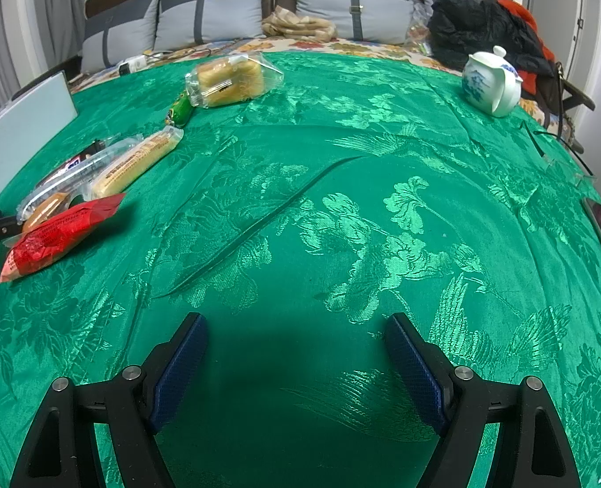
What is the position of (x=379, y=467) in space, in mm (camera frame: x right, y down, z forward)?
(33, 90, 79)

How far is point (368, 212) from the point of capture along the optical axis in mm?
163

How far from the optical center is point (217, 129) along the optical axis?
23.4cm

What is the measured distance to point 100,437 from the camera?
0.253ft

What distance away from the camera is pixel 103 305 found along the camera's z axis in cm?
12.2

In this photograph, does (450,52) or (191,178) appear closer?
(191,178)

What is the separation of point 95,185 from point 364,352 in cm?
22.1

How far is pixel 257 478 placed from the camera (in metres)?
0.08

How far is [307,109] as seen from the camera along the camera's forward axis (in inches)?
10.09

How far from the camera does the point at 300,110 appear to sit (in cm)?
25.5

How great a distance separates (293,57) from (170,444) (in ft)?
1.77

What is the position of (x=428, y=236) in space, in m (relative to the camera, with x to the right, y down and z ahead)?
(0.077, -0.005, 0.152)

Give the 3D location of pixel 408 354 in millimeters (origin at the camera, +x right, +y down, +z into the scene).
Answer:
(40, 41, 90)

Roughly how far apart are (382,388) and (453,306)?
5.8 centimetres

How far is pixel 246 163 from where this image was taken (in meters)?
0.20

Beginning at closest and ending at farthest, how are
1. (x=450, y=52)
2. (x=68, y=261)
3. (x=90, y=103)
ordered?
(x=68, y=261), (x=90, y=103), (x=450, y=52)

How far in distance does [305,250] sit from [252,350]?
2.35 inches

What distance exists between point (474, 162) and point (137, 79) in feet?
1.98

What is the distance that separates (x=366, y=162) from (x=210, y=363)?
17.1 cm

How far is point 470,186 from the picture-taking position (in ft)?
0.60

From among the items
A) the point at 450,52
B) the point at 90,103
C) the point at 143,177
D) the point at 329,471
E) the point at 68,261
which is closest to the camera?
the point at 329,471

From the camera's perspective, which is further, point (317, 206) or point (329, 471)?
point (317, 206)

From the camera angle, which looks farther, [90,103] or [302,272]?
[90,103]
